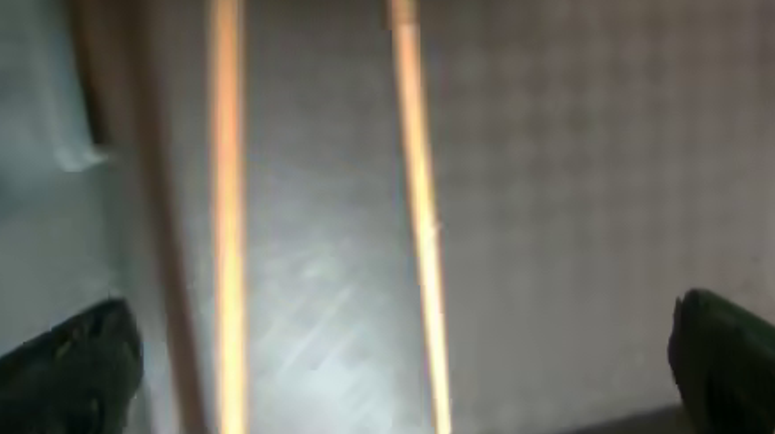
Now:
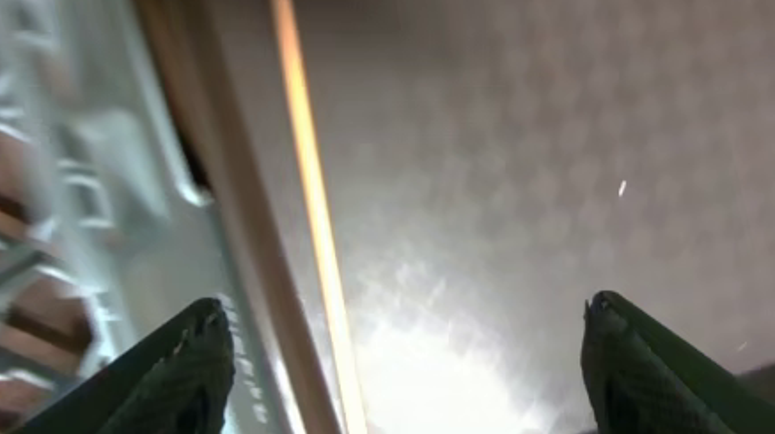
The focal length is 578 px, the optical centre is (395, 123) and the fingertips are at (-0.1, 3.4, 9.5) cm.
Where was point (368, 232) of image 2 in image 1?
[279, 219]
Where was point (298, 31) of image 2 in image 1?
out of view
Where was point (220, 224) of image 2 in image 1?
[110, 193]
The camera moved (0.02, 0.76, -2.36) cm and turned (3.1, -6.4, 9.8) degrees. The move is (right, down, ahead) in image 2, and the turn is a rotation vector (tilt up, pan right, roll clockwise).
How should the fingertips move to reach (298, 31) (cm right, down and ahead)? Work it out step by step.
Same point in image 1: out of view, so can't triangulate
Depth by eye: about 22.1 cm
Right of the camera = (x - centre x) * depth / focal length = (298 - 395) * 22.1 / 578 = -3.7 cm
Down from the camera = (y - centre y) * depth / focal length = (31 - 123) * 22.1 / 578 = -3.5 cm
Offset = (right, down, depth) - fingertips = (-3.7, -3.5, 22.1) - (-0.1, 3.4, 9.5) = (-3.6, -6.9, 12.6) cm
Between the fingers? no
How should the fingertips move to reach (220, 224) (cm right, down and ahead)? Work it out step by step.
Same point in image 1: (110, 193)
Lens distortion: small
With the camera's turn undone = (110, 193) rotated by (-3.1, 6.4, -9.8) degrees = (202, 262)
Disparity in y = 262 - 224 = 38 px
Pixels from centre = 262 - 123 = 139 px
Depth = (focal length * move down - pixels from centre * move ahead) / disparity = (578 * 0.76 - 139 * (-2.36)) / 38 = (439.28 - (-328.04)) / 38 = 767.32 / 38 = 20.2 cm
Right of the camera = (x - centre x) * depth / focal length = (220 - 395) * 20.2 / 578 = -6.1 cm
Down from the camera = (y - centre y) * depth / focal length = (224 - 123) * 20.2 / 578 = 3.5 cm
Offset = (right, down, depth) - fingertips = (-6.1, 3.5, 20.2) - (-0.1, 3.4, 9.5) = (-6.0, 0.1, 10.7) cm
Between the fingers? no
